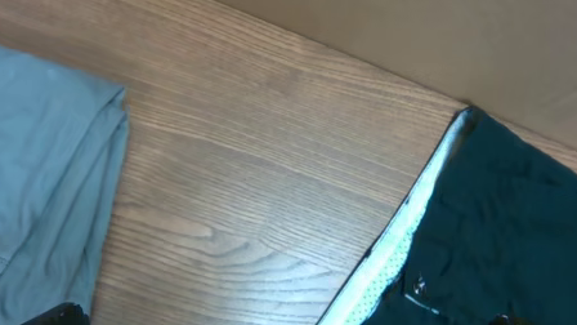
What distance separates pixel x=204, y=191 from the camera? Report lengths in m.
approx. 0.437 meters
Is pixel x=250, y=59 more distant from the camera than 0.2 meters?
yes
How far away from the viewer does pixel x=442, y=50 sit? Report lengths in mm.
approx. 463 millimeters
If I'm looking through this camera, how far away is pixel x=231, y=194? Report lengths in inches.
approx. 17.4 inches
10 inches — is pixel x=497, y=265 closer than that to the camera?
no
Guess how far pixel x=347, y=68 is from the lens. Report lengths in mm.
approx. 515 millimeters
